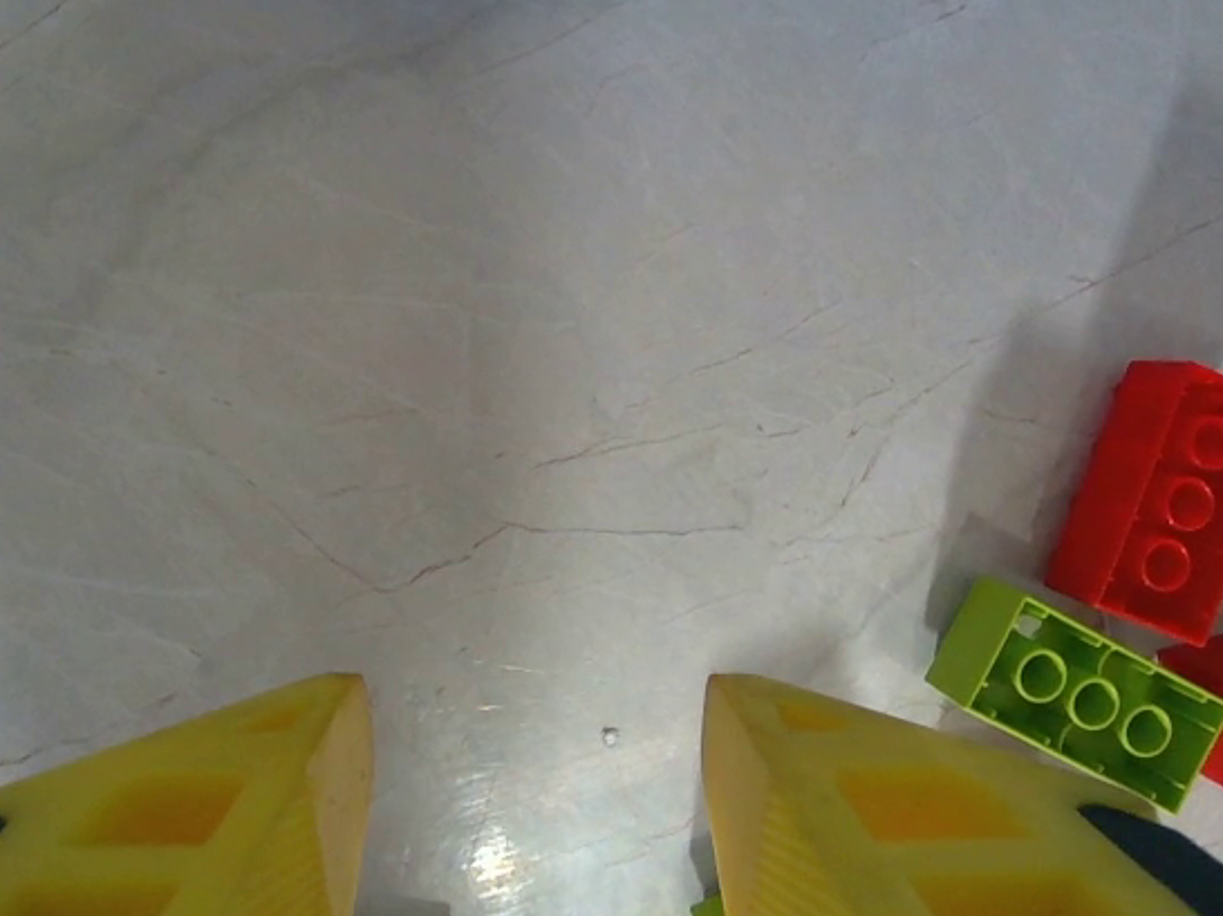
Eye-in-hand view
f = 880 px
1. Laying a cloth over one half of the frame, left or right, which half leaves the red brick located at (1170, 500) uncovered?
left
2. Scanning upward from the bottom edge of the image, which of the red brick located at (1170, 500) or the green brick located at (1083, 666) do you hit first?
the green brick
